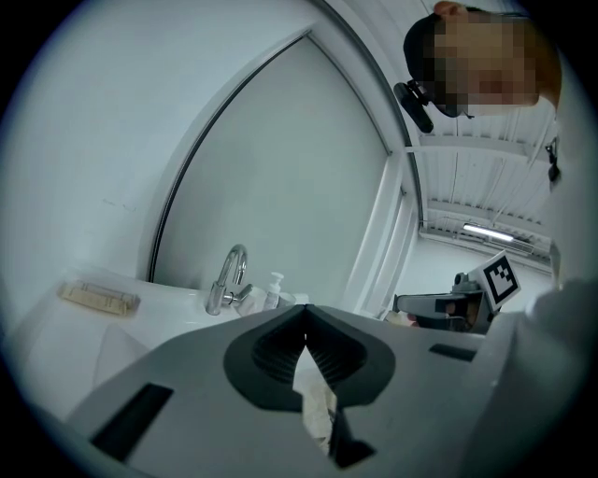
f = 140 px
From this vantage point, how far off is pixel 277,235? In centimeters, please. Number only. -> 73.9
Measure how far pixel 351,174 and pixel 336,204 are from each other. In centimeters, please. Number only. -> 33.4
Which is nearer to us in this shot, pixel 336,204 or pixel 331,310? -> pixel 331,310
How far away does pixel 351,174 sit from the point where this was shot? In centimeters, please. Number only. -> 108.7
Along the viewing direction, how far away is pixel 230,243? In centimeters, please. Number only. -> 58.2
